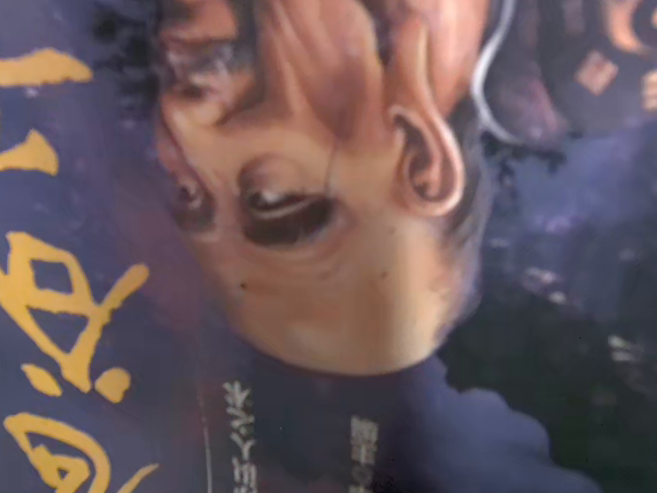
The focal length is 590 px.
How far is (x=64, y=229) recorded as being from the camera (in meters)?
0.09

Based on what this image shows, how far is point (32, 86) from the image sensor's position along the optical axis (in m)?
0.08

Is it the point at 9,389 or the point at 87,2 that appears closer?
the point at 87,2

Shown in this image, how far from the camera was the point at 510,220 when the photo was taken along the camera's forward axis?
0.217ft

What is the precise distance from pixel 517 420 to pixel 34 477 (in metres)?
0.09

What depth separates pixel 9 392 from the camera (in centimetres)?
11.1

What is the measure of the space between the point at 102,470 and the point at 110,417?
0.041 feet

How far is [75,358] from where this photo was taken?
0.336 ft

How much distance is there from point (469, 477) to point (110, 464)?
64 millimetres

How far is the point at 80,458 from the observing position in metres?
0.11

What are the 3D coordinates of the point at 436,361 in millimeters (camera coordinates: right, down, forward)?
(15, 14, 78)

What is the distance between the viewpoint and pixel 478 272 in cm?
7.0

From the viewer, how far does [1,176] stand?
90 millimetres

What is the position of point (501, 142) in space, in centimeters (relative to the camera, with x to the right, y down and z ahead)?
(1.9, -1.1, 6.2)

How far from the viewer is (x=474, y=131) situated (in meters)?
0.06

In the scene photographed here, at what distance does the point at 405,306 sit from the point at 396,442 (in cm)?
2.3

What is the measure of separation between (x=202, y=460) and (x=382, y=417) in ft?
0.11

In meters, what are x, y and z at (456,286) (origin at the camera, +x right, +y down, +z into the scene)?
(0.016, 0.004, 0.072)
